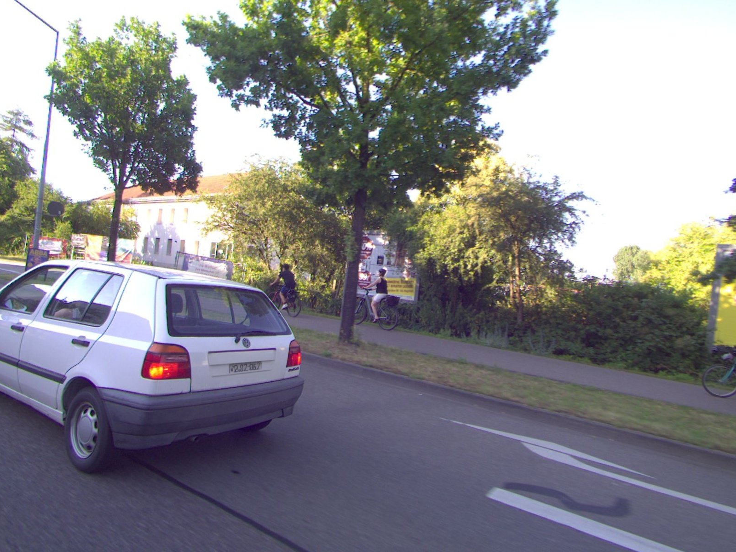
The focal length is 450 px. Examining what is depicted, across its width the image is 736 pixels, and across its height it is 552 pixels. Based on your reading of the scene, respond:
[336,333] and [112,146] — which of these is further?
[112,146]

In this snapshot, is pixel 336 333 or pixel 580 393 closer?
pixel 580 393

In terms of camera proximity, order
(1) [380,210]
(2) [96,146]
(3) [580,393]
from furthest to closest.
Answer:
(2) [96,146], (1) [380,210], (3) [580,393]

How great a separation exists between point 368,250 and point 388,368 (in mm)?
12001

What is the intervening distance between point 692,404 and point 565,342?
18.1 feet

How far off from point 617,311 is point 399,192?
915 centimetres

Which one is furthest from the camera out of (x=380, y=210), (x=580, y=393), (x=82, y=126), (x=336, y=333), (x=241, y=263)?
(x=241, y=263)

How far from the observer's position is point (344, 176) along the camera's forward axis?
9.44m

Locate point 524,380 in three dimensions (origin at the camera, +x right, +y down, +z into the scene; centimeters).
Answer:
(302, 193, 859)

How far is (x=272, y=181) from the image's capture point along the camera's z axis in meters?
21.1

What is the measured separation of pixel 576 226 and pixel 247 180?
13.8 m

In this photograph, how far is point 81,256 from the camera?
1527 inches

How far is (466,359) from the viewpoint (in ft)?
31.6

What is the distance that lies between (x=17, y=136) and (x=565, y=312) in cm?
6904

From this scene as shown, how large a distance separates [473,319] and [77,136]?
14807 millimetres

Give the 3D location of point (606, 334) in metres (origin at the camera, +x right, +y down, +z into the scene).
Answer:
(7.15, 1.68, 13.27)

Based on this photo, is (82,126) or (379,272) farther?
(379,272)

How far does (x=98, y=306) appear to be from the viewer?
152 inches

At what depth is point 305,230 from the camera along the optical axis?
68.7 ft

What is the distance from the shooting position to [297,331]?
12.9ft

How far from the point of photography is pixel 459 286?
16188mm

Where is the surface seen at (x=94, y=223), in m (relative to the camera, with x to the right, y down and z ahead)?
(-24.89, -4.56, 42.34)

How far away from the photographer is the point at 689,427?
6.30m
